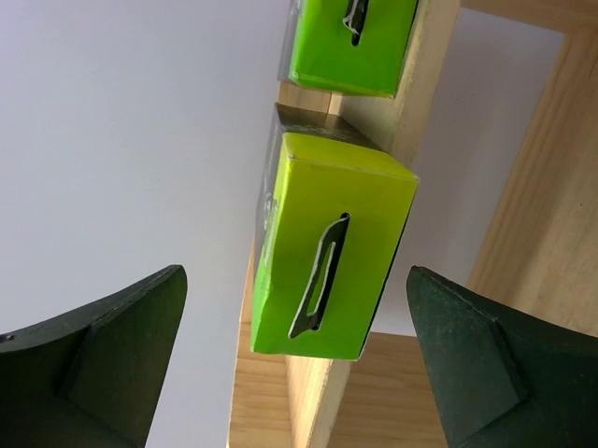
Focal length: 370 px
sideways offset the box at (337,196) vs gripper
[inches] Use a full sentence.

The side offset from the fingertips to the box at (337,196) works out to 0.7 in to the right.

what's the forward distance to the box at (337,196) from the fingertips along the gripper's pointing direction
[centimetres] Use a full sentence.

For the fingertips to be even with the box at (337,196), the arm must advance 2.0 cm.

